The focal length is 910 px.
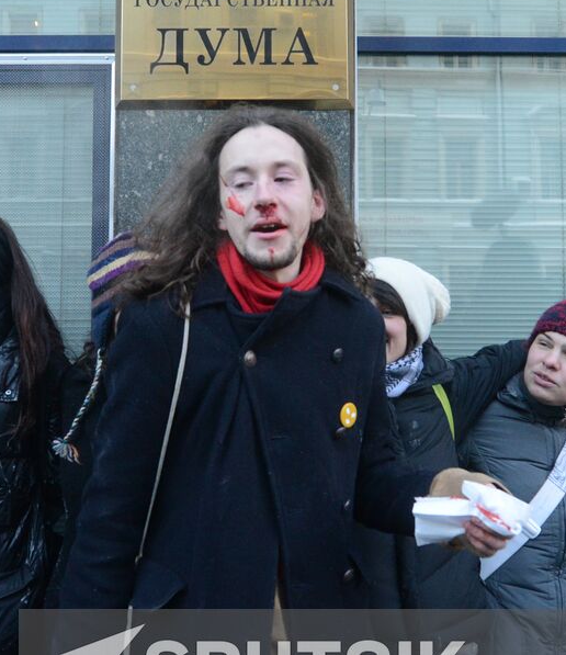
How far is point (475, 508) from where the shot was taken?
175cm

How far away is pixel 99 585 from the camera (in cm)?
177

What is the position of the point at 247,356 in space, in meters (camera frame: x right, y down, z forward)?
(-0.07, 0.06, 1.80)

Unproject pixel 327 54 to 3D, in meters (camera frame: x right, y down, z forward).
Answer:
(0.16, -0.99, 3.26)

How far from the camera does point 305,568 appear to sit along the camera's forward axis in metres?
1.81

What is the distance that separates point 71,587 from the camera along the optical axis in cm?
178

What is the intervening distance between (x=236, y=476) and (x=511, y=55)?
3.09 m

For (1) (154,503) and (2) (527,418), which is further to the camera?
(2) (527,418)

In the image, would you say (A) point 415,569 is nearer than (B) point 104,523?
No

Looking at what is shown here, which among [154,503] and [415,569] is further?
[415,569]

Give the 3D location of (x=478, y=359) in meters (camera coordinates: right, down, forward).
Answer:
(0.68, 0.11, 3.18)

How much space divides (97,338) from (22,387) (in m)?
0.40

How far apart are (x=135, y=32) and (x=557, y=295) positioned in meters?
2.24

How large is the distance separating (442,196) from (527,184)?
399 millimetres

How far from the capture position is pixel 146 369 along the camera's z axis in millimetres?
1772

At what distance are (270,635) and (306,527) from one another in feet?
0.73

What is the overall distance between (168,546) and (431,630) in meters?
1.15

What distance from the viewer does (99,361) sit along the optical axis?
8.34ft

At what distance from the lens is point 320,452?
1.85 meters

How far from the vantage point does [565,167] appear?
4.22 metres

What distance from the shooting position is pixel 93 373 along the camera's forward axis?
106 inches
